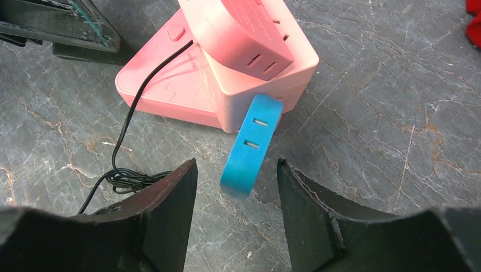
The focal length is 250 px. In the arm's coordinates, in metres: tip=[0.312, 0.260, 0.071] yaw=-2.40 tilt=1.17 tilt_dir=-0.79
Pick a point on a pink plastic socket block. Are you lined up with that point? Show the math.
Pink plastic socket block: pixel (237, 36)
Going straight down, the gripper lands at: (236, 164)
Error right in the image ≈ 0.007 m
Error up in the image ≈ 0.041 m
Image right, in the arm's axes = (cos(yaw), sin(yaw)) = (cos(-2.40), sin(-2.40)) = (-0.737, -0.675)
Image up, in the arm's axes = (-sin(yaw), cos(yaw)) = (0.675, -0.737)
Move = error right * image right + error up * image up = 0.007 * (-0.737, -0.675) + 0.041 * (0.675, -0.737) = (0.023, -0.035) m
Goal = tip + move = (0.312, 0.260) + (0.023, -0.035) = (0.335, 0.225) m
Length of the move = sqrt(0.023^2 + (-0.035)^2) = 0.042 m
Lined up (within 0.02 m)? 0.042 >= 0.02, so no
